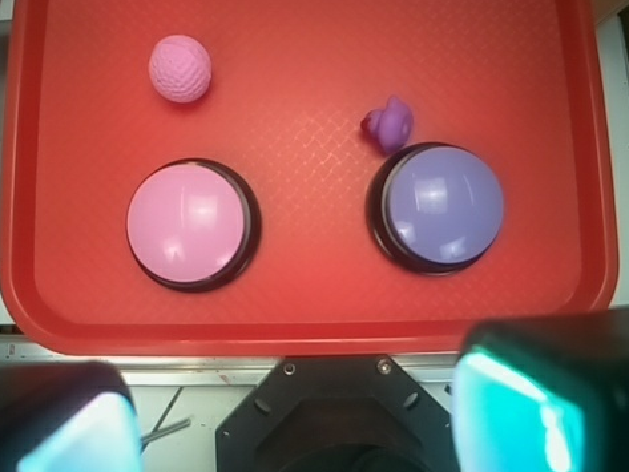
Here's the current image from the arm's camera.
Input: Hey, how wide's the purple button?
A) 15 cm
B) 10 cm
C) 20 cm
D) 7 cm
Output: D
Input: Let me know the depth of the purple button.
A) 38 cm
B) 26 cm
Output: B
